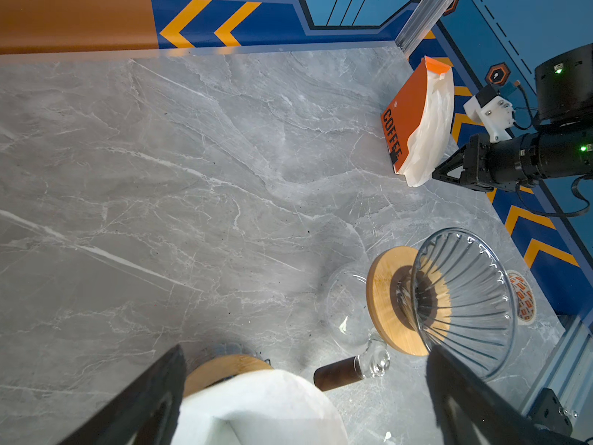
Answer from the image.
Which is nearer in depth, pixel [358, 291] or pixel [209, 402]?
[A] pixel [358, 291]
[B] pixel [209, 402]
B
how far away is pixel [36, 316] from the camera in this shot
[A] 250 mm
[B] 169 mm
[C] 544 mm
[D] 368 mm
A
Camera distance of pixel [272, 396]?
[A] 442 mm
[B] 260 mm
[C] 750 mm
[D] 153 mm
D
